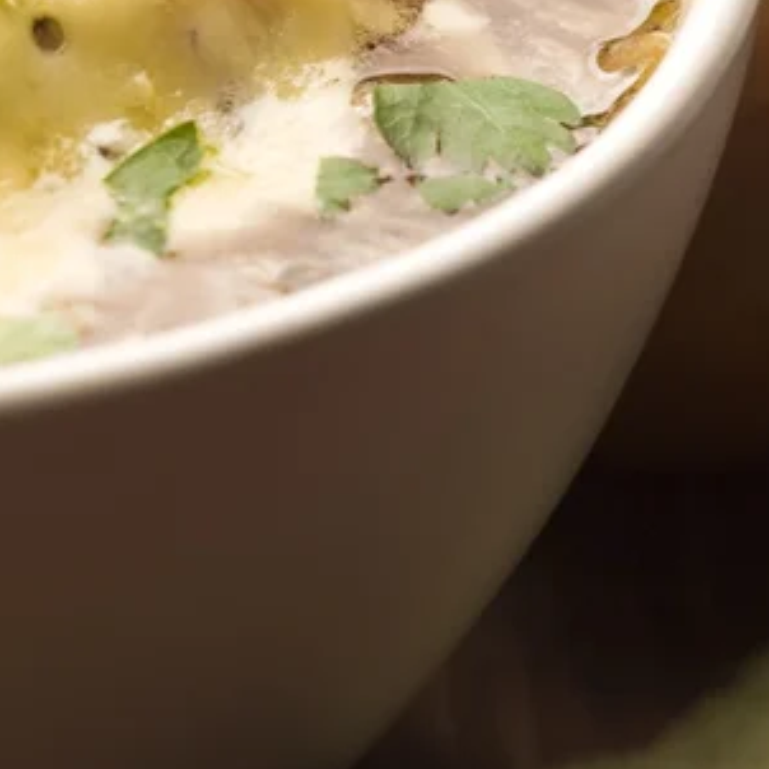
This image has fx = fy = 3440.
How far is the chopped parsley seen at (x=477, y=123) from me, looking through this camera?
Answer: 30.5 cm
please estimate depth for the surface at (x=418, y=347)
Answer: 27.6 cm
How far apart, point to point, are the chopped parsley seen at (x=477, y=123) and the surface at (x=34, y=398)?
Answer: 6.1 cm
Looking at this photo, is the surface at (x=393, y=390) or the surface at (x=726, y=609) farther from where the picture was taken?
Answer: the surface at (x=726, y=609)
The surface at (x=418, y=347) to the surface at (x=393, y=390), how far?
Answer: 0.4 cm
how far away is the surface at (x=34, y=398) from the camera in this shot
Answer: 26.0 cm
